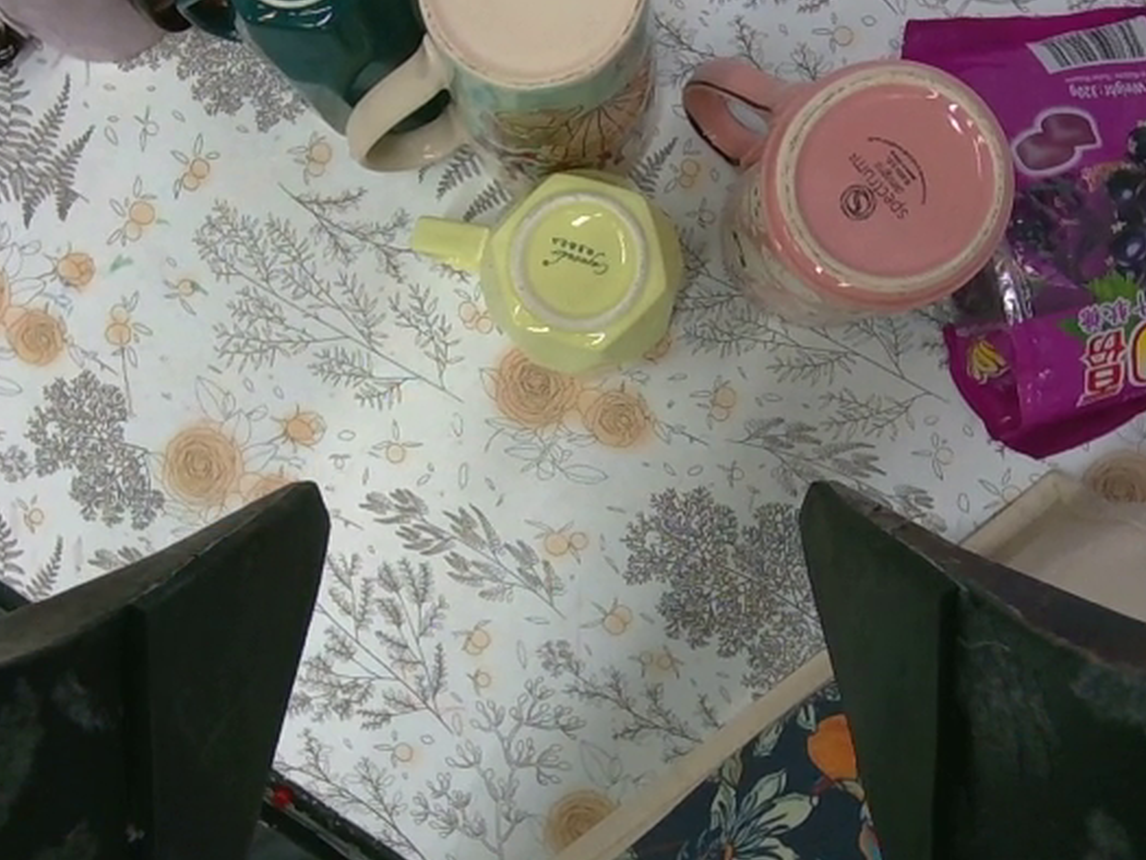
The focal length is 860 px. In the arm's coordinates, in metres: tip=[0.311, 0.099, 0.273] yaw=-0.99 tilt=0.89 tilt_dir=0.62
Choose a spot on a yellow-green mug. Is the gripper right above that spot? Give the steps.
Yellow-green mug: pixel (575, 267)
Going straight down, the gripper lands at: (592, 442)
Offset right in the picture: about -0.004 m
Offset up in the picture: about 0.066 m
Picture right, in the arm's axes = (cos(yaw), sin(yaw)) = (cos(-0.99), sin(-0.99)) = (0.549, -0.836)
Picture up, in the arm's axes = (-sin(yaw), cos(yaw)) = (0.836, 0.549)
Move = offset right * picture right + offset up * picture up = -0.004 * (0.549, -0.836) + 0.066 * (0.836, 0.549) = (0.053, 0.040) m
New position = tip + move = (0.311, 0.099) + (0.053, 0.040) = (0.364, 0.139) m
Length of the move = sqrt(0.053^2 + 0.040^2) = 0.066 m
Lined up (within 0.02 m)? 0.066 >= 0.02, so no
